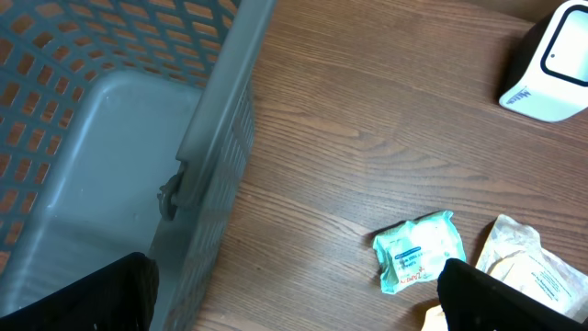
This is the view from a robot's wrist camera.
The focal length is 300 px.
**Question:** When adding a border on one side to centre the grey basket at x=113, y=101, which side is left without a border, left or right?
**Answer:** Right.

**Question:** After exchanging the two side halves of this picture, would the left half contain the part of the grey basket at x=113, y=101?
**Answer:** No.

